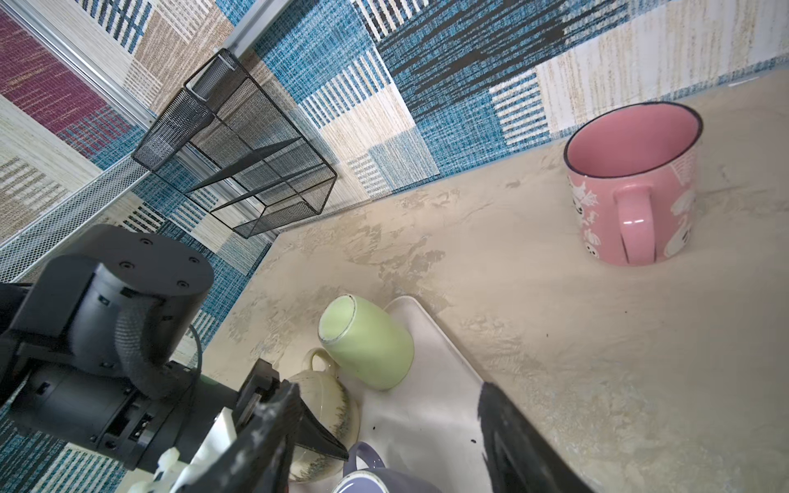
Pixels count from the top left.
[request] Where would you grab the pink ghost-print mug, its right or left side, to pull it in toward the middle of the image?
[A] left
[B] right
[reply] A
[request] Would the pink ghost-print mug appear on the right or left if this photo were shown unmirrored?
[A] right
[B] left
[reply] A
